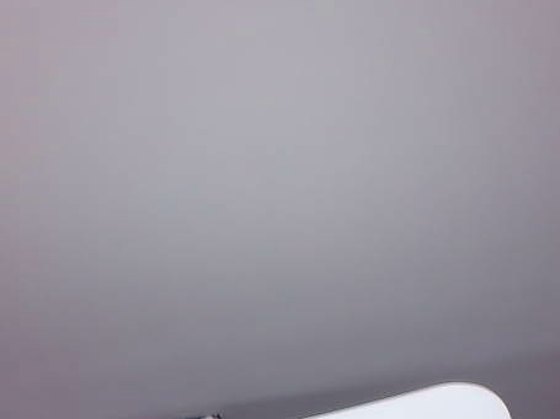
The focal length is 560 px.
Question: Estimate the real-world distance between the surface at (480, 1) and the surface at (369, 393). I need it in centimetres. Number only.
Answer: 62.5

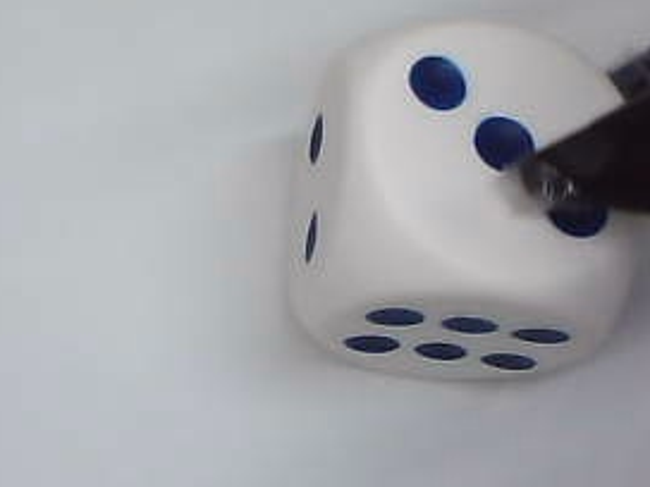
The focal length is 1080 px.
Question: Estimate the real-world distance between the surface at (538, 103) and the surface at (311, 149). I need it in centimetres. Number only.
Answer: 6.7

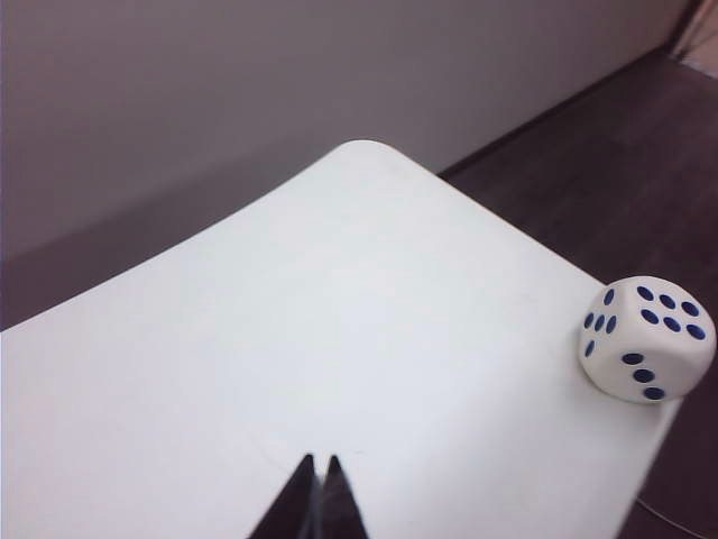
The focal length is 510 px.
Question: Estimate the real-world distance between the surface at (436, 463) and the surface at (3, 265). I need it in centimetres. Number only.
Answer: 67.4

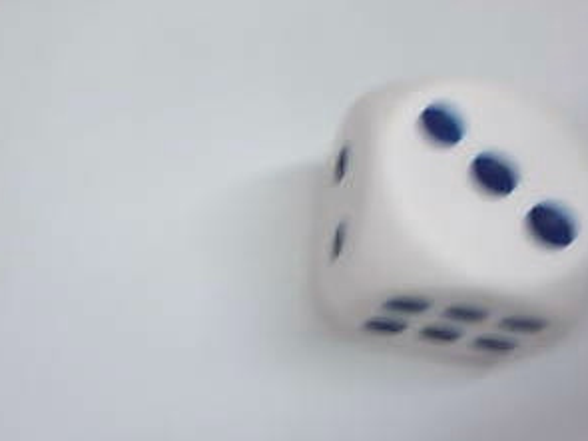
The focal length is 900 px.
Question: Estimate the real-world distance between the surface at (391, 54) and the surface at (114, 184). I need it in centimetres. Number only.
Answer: 14.7

